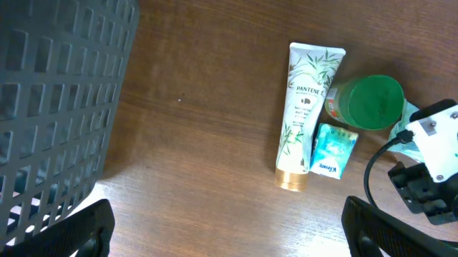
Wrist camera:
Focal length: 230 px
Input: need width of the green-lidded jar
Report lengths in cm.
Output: 6.1 centimeters
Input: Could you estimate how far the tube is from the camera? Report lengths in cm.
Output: 32.6 centimeters
